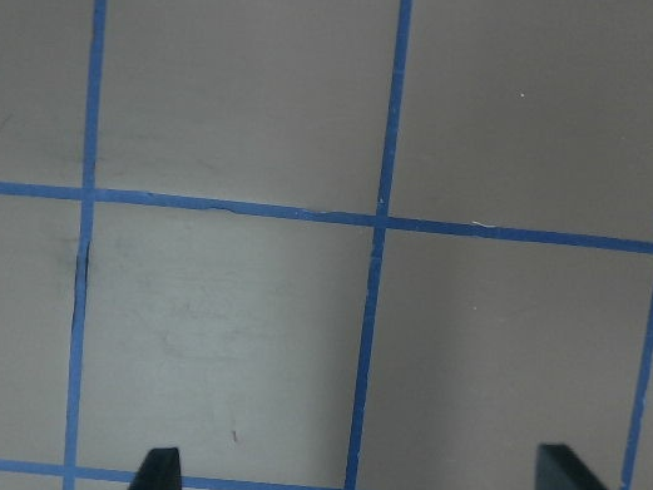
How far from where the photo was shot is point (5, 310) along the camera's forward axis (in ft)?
1.552

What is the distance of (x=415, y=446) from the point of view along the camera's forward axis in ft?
1.638

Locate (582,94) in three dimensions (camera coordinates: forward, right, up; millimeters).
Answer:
(477, 208, 122)

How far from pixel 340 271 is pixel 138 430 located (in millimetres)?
219

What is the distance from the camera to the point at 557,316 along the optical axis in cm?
49.4

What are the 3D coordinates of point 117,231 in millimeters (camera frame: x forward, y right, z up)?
(471, -172, 11)

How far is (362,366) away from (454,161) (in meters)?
0.187

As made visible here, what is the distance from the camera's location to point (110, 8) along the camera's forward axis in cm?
45.5

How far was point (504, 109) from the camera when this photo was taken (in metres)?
0.476

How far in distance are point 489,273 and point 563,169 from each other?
0.104 metres

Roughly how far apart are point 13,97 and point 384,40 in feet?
0.985

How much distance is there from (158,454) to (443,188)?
1.244 feet

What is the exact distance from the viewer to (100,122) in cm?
46.3

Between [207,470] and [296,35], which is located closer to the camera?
[296,35]

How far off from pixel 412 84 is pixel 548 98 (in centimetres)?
11.1

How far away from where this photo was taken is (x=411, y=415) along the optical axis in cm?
49.7

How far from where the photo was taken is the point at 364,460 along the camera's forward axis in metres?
0.498

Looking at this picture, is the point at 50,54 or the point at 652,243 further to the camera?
the point at 652,243

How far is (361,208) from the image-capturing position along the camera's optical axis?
1.569ft

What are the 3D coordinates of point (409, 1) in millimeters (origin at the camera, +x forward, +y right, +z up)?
(464, 66, 194)

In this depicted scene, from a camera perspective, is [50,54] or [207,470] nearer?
[50,54]
